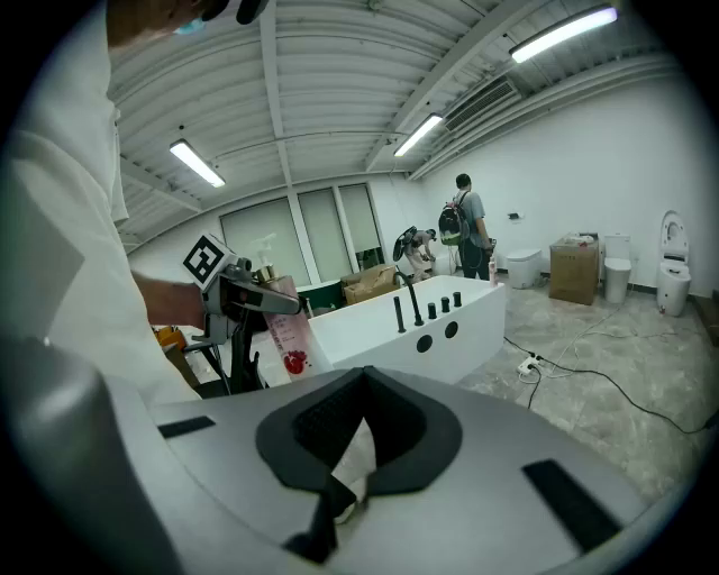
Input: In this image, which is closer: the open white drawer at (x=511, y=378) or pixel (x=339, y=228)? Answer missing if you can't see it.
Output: missing
Input: From the camera, how far is pixel (x=282, y=262)? Round it.
Output: 3.5 meters
Input: Determine whether pixel (x=460, y=225) is positioned at a distance of less than 1 meter from the camera. Reply YES or NO.
Output: NO
Input: Find a bottle and give the pixel. Answer missing if you can't see it.
Output: (x=291, y=341)
